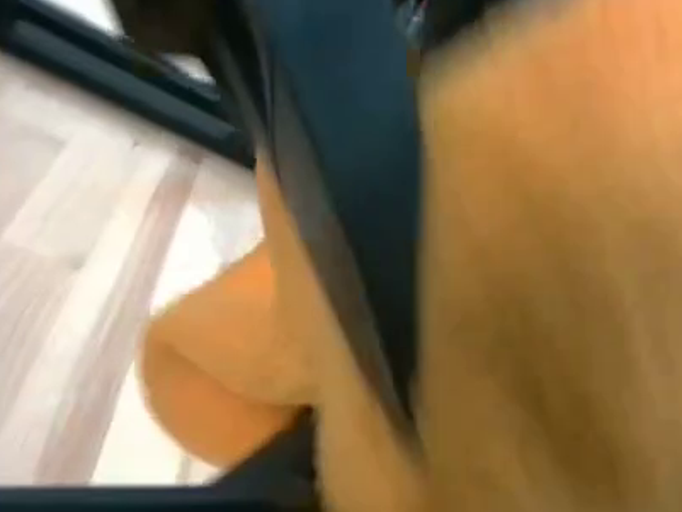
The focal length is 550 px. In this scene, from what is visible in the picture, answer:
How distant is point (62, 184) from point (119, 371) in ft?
0.48

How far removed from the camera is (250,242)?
0.45 meters

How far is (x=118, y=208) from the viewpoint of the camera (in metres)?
0.40

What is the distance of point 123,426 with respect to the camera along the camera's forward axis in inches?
11.67

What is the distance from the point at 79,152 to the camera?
0.41 meters

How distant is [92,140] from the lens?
42.7 cm

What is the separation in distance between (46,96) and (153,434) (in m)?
0.28

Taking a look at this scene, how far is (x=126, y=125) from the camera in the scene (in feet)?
1.51

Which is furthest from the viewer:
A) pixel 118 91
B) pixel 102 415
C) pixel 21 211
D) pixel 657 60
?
pixel 118 91

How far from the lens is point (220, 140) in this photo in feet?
1.61

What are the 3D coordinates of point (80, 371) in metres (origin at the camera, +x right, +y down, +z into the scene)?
(-0.140, 0.063, 0.305)

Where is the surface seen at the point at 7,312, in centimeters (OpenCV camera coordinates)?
(-17.8, 3.1, 30.7)

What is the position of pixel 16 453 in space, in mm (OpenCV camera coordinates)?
(-151, 92, 263)

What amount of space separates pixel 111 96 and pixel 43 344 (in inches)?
9.37

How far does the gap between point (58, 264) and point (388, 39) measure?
1.131 ft

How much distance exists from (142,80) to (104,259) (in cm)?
19.2

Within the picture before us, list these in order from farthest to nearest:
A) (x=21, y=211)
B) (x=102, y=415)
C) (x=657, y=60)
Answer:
(x=21, y=211), (x=102, y=415), (x=657, y=60)

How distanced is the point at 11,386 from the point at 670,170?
316 mm

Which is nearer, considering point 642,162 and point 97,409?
point 642,162

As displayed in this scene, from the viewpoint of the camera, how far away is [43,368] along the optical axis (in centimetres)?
29.6

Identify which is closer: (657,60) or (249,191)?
(657,60)

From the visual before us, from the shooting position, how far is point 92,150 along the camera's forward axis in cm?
42.0

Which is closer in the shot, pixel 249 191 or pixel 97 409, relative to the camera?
pixel 97 409
